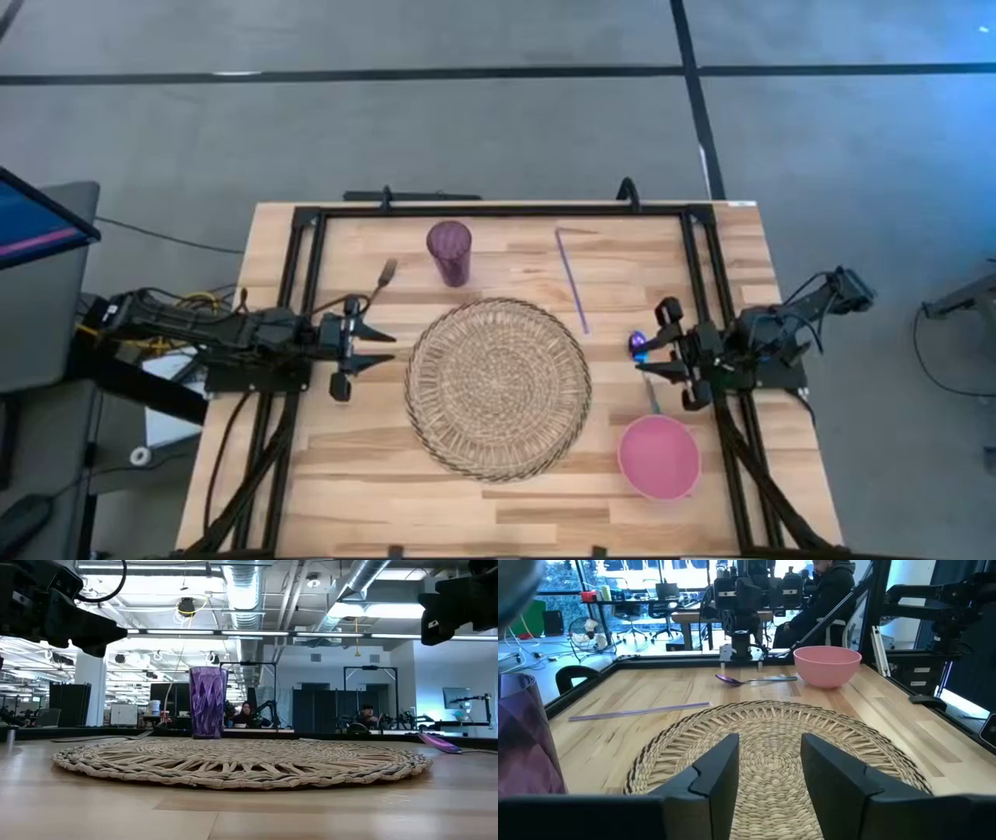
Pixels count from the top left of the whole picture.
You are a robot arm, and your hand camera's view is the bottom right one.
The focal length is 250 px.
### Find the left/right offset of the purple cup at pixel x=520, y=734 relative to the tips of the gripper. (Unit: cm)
20.5 centimeters to the left

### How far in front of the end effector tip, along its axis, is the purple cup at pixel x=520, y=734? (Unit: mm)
94 millimeters

